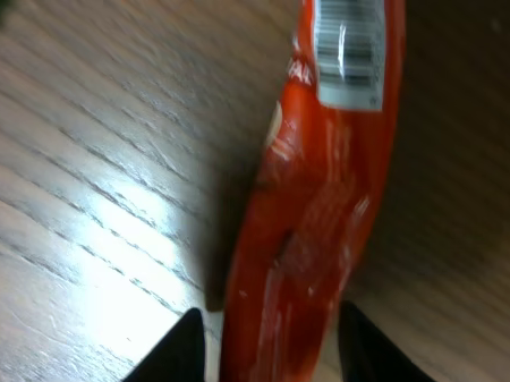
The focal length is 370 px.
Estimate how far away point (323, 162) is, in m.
0.080
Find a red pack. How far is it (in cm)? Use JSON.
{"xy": [328, 147], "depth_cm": 7.9}
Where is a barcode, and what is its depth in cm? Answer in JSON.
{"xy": [348, 18], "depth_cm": 6.8}
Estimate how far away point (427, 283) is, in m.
0.105
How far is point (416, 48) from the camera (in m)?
0.088
